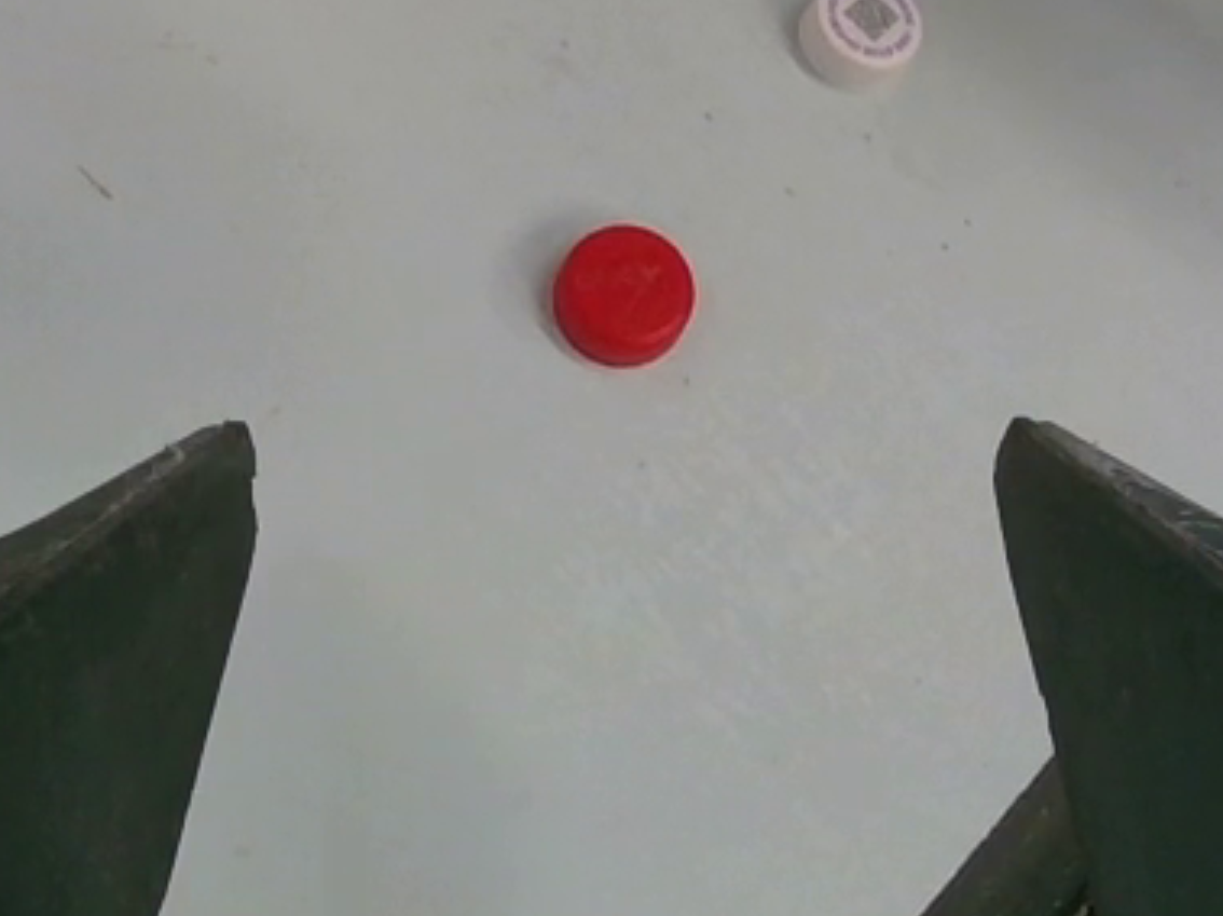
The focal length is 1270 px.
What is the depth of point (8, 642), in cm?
9.3
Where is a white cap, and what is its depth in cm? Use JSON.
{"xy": [865, 30], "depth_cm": 32.3}
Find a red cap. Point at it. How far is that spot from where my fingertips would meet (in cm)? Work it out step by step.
Where the fingertips would meet: pixel (626, 458), depth ≈ 14.9 cm
Red cap: pixel (626, 283), depth ≈ 28.5 cm
Forward = object depth − fingertip depth = 28.5 − 14.9 = 13.6 cm
Right of the fingertips ≈ -0.2 cm
Down from the fingertips ≈ -2.3 cm
Distance = √(forward² + right² + down²) = √(13.6² + (-0.2)² + (-2.3)²) = 13.8 cm
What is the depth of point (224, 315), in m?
0.274
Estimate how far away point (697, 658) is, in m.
0.269
